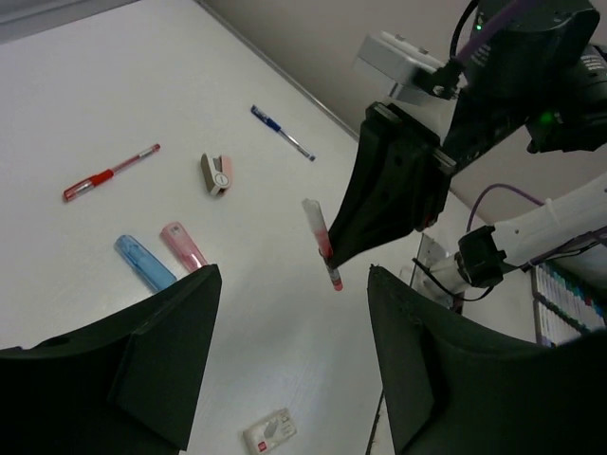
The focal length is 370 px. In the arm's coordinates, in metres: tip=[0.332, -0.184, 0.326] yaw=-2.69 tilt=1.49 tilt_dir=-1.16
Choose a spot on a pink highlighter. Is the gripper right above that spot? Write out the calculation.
Pink highlighter: pixel (174, 234)
Where the gripper would land: (157, 404)
Error right in the image: about -0.022 m (measured parallel to the ground, though from here the point appears right of the landing spot)
Error up in the image: about 0.194 m
Image right, in the arm's axes = (cos(yaw), sin(yaw)) = (cos(-2.69), sin(-2.69)) = (-0.900, -0.436)
Image up, in the arm's axes = (-sin(yaw), cos(yaw)) = (0.436, -0.900)
Move = error right * image right + error up * image up = -0.022 * (-0.900, -0.436) + 0.194 * (0.436, -0.900) = (0.104, -0.165) m
Target = tip + move = (0.332, -0.184) + (0.104, -0.165) = (0.436, -0.349) m
Length of the move = sqrt(0.104^2 + (-0.165)^2) = 0.195 m
Lined up (within 0.02 m)? 0.195 >= 0.02, so no
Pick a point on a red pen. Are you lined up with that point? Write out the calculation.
Red pen: pixel (98, 179)
Where the gripper would land: (157, 404)
Error right in the image: about -0.125 m
Error up in the image: about 0.243 m
Image right, in the arm's axes = (cos(yaw), sin(yaw)) = (cos(-2.69), sin(-2.69)) = (-0.900, -0.436)
Image up, in the arm's axes = (-sin(yaw), cos(yaw)) = (0.436, -0.900)
Move = error right * image right + error up * image up = -0.125 * (-0.900, -0.436) + 0.243 * (0.436, -0.900) = (0.218, -0.164) m
Target = tip + move = (0.332, -0.184) + (0.218, -0.164) = (0.550, -0.348) m
Length of the move = sqrt(0.218^2 + (-0.164)^2) = 0.273 m
Lined up (within 0.02 m)? 0.273 >= 0.02, so no
